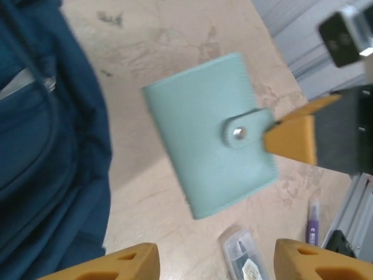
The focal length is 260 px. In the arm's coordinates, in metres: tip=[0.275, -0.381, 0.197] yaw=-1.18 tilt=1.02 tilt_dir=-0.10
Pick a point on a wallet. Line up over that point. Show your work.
Wallet: pixel (208, 133)
Going straight down, the gripper lands at: (88, 259)
Gap right in the picture ~ 0.036 m
Gap up in the picture ~ 0.082 m
Picture right, in the arm's axes = (cos(yaw), sin(yaw)) = (cos(-1.18), sin(-1.18)) = (0.381, -0.925)
Picture up, in the arm's axes = (-sin(yaw), cos(yaw)) = (0.925, 0.381)
Move = gap right * picture right + gap up * picture up = 0.036 * (0.381, -0.925) + 0.082 * (0.925, 0.381) = (0.090, -0.002) m
Goal = tip + move = (0.275, -0.381) + (0.090, -0.002) = (0.365, -0.383) m
Distance to move = sqrt(0.090**2 + (-0.002)**2) = 0.090 m
Already lined up (within 0.02 m)? 0.090 >= 0.02, so no
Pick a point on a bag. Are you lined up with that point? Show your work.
Bag: pixel (47, 131)
Going straight down, the gripper lands at: (88, 259)
Gap right in the picture ~ -0.057 m
Gap up in the picture ~ 0.072 m
Picture right, in the arm's axes = (cos(yaw), sin(yaw)) = (cos(-1.18), sin(-1.18)) = (0.381, -0.925)
Picture up, in the arm's axes = (-sin(yaw), cos(yaw)) = (0.925, 0.381)
Move = gap right * picture right + gap up * picture up = -0.057 * (0.381, -0.925) + 0.072 * (0.925, 0.381) = (0.045, 0.080) m
Goal = tip + move = (0.275, -0.381) + (0.045, 0.080) = (0.320, -0.301) m
Distance to move = sqrt(0.045**2 + 0.080**2) = 0.092 m
Lined up (within 0.02 m)? 0.092 >= 0.02, so no
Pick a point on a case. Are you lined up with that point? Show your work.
Case: pixel (251, 271)
Going straight down, the gripper lands at: (88, 259)
Gap right in the picture ~ 0.178 m
Gap up in the picture ~ -0.011 m
Picture right, in the arm's axes = (cos(yaw), sin(yaw)) = (cos(-1.18), sin(-1.18)) = (0.381, -0.925)
Picture up, in the arm's axes = (-sin(yaw), cos(yaw)) = (0.925, 0.381)
Move = gap right * picture right + gap up * picture up = 0.178 * (0.381, -0.925) + (-0.011) * (0.925, 0.381) = (0.058, -0.169) m
Goal = tip + move = (0.275, -0.381) + (0.058, -0.169) = (0.333, -0.550) m
Distance to move = sqrt(0.058**2 + (-0.169)**2) = 0.179 m
Lined up (within 0.02 m)? 0.179 >= 0.02, so no
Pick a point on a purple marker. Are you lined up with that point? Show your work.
Purple marker: pixel (314, 223)
Going straight down, the gripper lands at: (88, 259)
Gap right in the picture ~ 0.328 m
Gap up in the picture ~ 0.058 m
Picture right, in the arm's axes = (cos(yaw), sin(yaw)) = (cos(-1.18), sin(-1.18)) = (0.381, -0.925)
Picture up, in the arm's axes = (-sin(yaw), cos(yaw)) = (0.925, 0.381)
Move = gap right * picture right + gap up * picture up = 0.328 * (0.381, -0.925) + 0.058 * (0.925, 0.381) = (0.179, -0.281) m
Goal = tip + move = (0.275, -0.381) + (0.179, -0.281) = (0.454, -0.662) m
Distance to move = sqrt(0.179**2 + (-0.281)**2) = 0.333 m
Lined up (within 0.02 m)? 0.333 >= 0.02, so no
